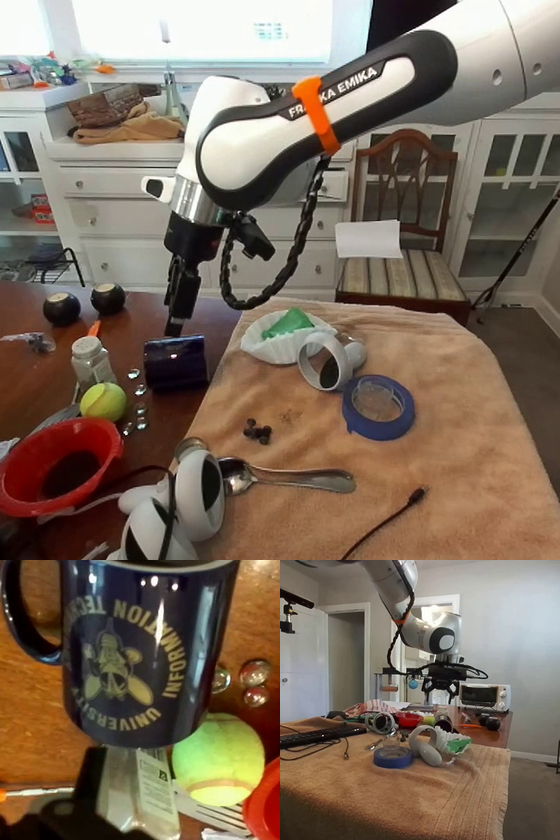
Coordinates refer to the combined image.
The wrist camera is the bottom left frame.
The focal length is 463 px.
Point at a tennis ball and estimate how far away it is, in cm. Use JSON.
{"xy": [219, 758], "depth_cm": 29.1}
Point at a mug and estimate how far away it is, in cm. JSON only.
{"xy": [145, 645], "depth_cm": 19.5}
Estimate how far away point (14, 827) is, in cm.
11.5
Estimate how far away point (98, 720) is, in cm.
23.0
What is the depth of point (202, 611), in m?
0.191
